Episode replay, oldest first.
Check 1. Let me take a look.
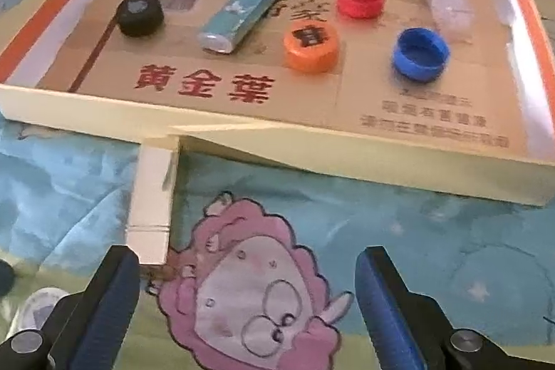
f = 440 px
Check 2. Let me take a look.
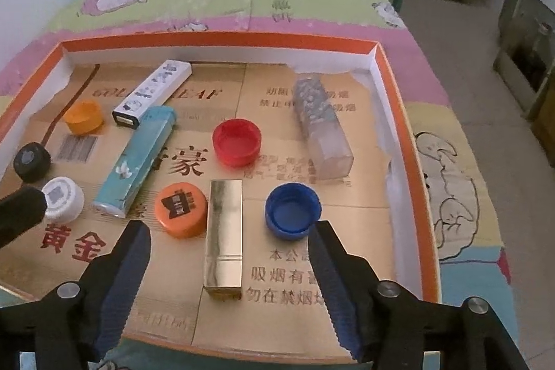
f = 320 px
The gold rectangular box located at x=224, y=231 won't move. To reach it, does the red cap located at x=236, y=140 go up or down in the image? down
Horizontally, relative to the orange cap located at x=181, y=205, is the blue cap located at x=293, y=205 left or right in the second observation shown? right
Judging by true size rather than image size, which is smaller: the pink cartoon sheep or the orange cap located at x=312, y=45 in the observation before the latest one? the orange cap
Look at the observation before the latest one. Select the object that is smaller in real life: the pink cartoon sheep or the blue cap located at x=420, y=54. the blue cap
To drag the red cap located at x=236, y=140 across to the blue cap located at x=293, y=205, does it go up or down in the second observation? down
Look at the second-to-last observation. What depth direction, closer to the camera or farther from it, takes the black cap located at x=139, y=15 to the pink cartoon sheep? closer
